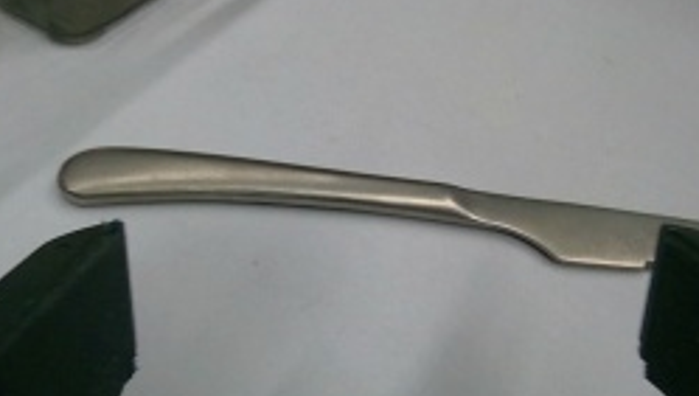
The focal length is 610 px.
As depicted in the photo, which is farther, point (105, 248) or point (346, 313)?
point (346, 313)

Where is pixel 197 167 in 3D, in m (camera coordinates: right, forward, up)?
(-0.042, 0.169, 0.009)

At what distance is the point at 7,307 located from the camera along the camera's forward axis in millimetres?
67

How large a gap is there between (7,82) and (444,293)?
148mm

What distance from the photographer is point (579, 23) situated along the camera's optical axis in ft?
0.84

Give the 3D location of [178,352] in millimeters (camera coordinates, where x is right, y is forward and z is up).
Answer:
(-40, 140, -36)

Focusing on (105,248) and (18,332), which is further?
(105,248)

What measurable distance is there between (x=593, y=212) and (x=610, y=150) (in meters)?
0.04

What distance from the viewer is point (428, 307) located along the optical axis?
15.7cm

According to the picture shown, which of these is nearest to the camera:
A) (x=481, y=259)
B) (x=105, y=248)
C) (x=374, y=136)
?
(x=105, y=248)

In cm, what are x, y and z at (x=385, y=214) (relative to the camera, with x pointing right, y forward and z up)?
(1.0, 17.4, -0.5)

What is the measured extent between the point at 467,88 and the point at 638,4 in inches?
4.38

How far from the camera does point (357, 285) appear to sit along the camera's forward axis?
158 mm

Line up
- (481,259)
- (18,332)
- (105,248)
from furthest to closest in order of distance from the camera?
(481,259), (105,248), (18,332)

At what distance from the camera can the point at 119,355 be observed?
0.09 m

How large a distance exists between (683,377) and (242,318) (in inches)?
3.77

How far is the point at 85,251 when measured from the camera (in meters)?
0.08

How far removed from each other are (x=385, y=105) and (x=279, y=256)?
7.2 cm

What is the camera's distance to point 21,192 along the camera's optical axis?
16.2 cm

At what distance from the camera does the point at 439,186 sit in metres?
0.18

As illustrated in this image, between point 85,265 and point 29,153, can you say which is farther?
point 29,153

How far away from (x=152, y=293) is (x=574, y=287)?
0.365ft

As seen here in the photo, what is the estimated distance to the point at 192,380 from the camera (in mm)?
136
